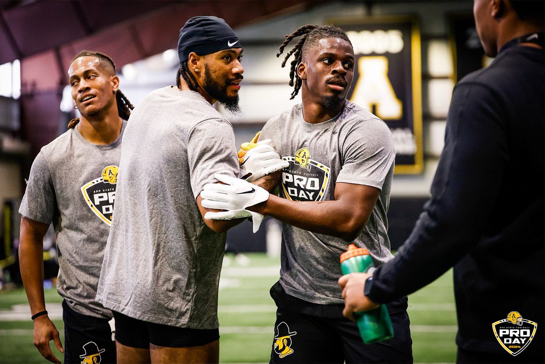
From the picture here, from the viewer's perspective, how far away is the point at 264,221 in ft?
45.9

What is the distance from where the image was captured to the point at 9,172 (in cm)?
1300

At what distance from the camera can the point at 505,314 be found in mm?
1594

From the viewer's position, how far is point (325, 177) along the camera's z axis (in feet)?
8.34

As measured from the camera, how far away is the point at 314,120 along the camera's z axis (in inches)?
107

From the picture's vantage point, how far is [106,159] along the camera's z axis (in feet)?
10.0

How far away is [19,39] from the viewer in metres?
9.83

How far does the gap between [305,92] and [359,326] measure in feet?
4.48

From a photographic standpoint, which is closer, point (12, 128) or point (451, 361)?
point (451, 361)

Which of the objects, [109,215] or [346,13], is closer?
[109,215]

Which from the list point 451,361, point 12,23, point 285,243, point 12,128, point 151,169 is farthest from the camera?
point 12,128

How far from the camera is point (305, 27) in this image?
9.89 ft

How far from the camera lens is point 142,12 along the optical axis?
10164 millimetres

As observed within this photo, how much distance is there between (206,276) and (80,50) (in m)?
10.0

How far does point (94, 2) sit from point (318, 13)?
648cm

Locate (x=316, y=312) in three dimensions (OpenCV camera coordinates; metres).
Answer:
(0.20, 0.59, 2.51)

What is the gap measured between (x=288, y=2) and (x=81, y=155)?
1184cm

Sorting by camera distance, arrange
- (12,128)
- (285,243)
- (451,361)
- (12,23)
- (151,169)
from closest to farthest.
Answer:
(151,169)
(285,243)
(451,361)
(12,23)
(12,128)

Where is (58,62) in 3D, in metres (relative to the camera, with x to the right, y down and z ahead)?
(-4.34, -2.43, 11.34)

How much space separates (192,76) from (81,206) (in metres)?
1.03

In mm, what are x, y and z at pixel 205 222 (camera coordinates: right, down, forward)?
(-258, 157, 2154)

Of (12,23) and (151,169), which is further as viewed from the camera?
(12,23)

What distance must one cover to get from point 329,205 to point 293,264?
435mm
